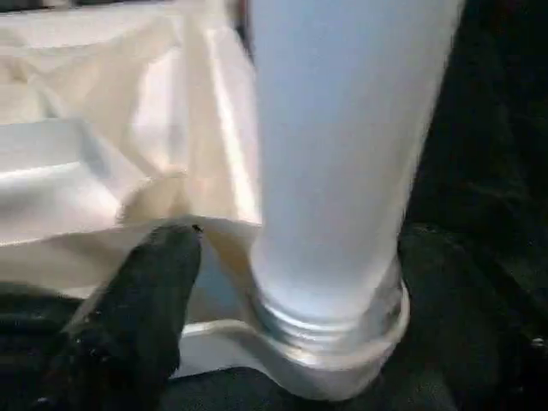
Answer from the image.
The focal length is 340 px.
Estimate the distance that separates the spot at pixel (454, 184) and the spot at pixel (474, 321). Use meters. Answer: about 0.136 meters
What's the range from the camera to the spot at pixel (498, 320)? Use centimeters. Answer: about 6.6 centimeters
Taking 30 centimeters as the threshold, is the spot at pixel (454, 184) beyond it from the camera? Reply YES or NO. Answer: NO
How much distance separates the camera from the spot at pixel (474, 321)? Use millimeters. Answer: about 72 millimeters
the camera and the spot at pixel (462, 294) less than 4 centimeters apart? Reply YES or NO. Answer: NO
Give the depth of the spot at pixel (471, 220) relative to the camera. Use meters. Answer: about 0.167 meters
